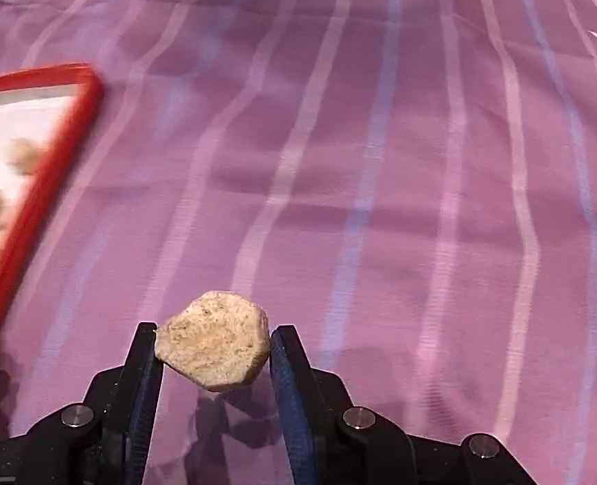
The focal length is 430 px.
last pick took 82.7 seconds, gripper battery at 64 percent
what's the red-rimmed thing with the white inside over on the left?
looks like a tray
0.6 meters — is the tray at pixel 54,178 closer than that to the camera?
Yes.
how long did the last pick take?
the last pick took 82.7 seconds.
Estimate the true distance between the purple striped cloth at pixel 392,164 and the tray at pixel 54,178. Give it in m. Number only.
0.197
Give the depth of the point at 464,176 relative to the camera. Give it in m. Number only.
0.207
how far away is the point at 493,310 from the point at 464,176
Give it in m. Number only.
0.071
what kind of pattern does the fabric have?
stripes
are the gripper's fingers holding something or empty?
holding something
